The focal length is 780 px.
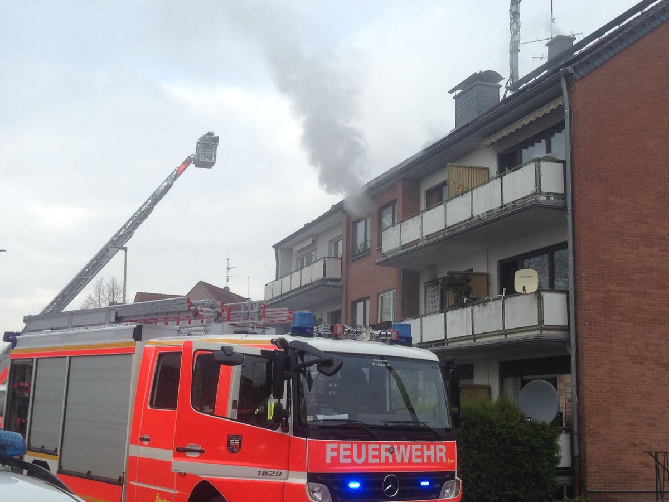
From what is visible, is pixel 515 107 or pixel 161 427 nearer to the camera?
pixel 161 427

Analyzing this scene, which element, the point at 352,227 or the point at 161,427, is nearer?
the point at 161,427

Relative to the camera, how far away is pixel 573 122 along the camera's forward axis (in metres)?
16.8

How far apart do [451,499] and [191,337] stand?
3067 mm

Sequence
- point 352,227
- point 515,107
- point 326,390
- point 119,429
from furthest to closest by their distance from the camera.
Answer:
point 352,227
point 515,107
point 119,429
point 326,390

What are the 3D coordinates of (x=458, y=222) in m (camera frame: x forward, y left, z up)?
(19.41, -3.10, 0.72)

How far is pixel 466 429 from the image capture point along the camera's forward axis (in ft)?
45.6

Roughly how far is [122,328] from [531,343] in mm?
10182

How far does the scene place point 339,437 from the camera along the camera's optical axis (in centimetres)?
684

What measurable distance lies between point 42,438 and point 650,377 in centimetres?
1213

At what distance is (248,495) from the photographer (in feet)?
22.4

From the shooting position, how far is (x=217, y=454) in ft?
23.4

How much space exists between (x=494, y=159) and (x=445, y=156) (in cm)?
216

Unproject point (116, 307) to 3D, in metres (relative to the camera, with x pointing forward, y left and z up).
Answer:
(11.27, 3.16, -0.82)

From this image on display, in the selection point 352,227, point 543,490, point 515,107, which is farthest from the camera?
point 352,227

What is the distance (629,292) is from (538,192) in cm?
287

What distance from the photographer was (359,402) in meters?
7.12

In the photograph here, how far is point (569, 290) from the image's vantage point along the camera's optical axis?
16250 millimetres

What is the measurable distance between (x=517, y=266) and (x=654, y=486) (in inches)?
231

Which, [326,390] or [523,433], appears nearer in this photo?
[326,390]

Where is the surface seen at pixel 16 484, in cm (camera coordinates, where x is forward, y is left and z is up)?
(354, 145, -106)

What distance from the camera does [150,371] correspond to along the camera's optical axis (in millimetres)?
8211

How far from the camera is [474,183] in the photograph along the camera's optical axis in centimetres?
2045
